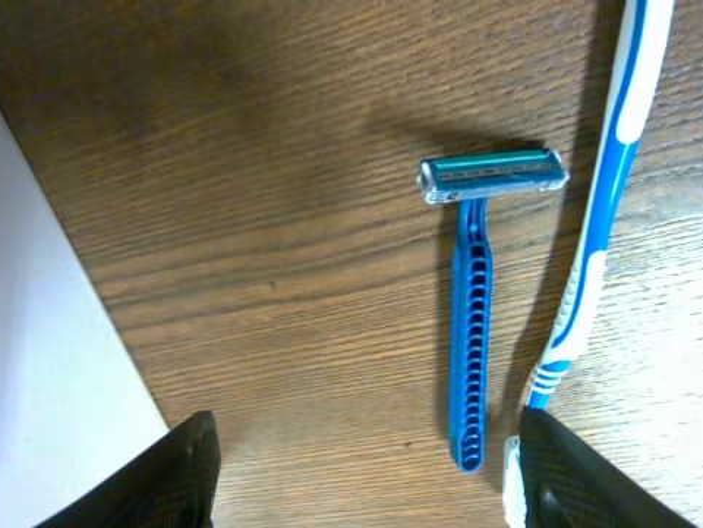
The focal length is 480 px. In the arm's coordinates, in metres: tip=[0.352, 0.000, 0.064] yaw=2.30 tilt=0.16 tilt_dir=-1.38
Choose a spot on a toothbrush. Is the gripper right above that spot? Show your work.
Toothbrush: pixel (630, 79)
Spot straight below the gripper: (387, 292)
Gap right in the picture ≈ 0.064 m
Gap up in the picture ≈ 0.069 m
Picture right, in the arm's axes = (cos(yaw), sin(yaw)) = (cos(2.30), sin(2.30)) = (-0.666, 0.746)
Picture up, in the arm's axes = (-sin(yaw), cos(yaw)) = (-0.746, -0.666)
Move = gap right × picture right + gap up × picture up = 0.064 × (-0.666, 0.746) + 0.069 × (-0.746, -0.666) = (-0.094, 0.002) m
Target = tip + move = (0.352, 0.000) + (-0.094, 0.002) = (0.258, 0.002) m
Distance to move = √((-0.094)² + 0.002²) = 0.094 m
Lined up (within 0.02 m)? 0.094 ≥ 0.02, so no
